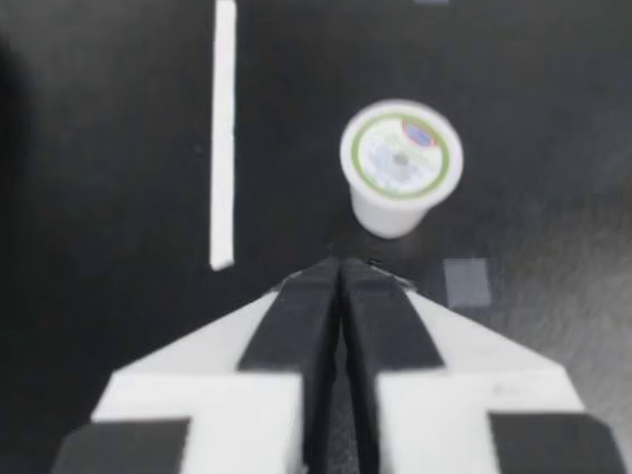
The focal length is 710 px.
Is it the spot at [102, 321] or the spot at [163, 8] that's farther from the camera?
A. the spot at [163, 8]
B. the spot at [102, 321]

A

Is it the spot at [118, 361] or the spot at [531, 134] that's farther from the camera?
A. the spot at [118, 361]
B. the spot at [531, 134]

B

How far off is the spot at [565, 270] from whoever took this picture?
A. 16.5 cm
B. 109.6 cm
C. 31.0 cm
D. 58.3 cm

C

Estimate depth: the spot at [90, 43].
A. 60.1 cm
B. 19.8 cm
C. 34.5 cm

C

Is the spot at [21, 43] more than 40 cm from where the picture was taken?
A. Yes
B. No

B

